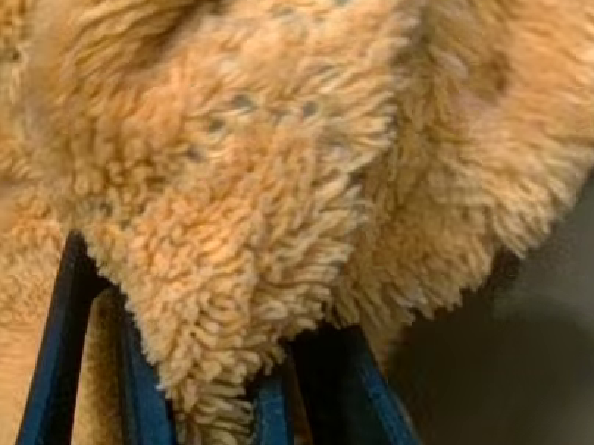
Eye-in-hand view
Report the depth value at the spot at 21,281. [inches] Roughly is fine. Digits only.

5

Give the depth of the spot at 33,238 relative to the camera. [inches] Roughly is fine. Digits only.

5

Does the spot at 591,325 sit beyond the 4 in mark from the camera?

yes

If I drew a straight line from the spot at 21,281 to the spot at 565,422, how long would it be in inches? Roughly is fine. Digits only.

3

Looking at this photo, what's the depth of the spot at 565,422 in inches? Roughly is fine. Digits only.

5

